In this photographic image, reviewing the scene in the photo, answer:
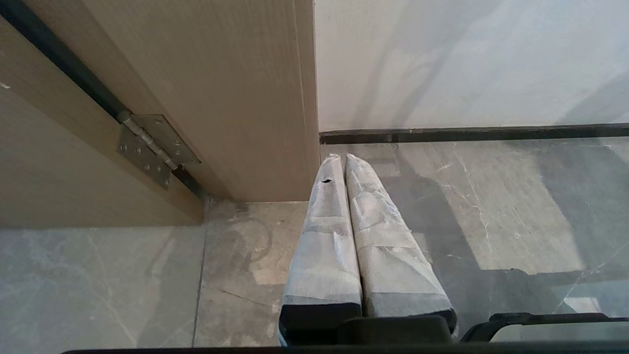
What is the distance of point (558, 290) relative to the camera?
2.147ft

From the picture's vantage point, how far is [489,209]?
725 mm

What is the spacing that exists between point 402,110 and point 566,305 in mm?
516

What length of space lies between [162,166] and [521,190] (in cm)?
76.4

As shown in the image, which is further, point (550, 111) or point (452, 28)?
point (550, 111)

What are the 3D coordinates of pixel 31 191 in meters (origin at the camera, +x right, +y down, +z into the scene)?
(-0.445, 0.012, 0.501)

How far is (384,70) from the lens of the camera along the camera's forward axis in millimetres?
572

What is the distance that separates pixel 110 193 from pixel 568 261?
0.89 m

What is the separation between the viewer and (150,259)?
2.243ft

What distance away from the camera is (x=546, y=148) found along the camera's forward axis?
30.85 inches

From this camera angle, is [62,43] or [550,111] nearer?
[62,43]

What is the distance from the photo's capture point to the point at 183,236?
0.70 metres

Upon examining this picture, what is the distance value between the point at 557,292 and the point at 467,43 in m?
0.53

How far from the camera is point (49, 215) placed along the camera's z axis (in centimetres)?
61.9

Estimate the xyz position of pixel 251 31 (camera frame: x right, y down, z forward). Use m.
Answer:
(-0.057, -0.139, 0.291)

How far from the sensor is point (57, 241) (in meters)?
0.71

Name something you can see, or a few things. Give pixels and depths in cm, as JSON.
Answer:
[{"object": "metal hinge", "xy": [155, 147], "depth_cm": 50.5}]

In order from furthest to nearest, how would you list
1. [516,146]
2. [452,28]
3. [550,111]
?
[516,146] > [550,111] > [452,28]
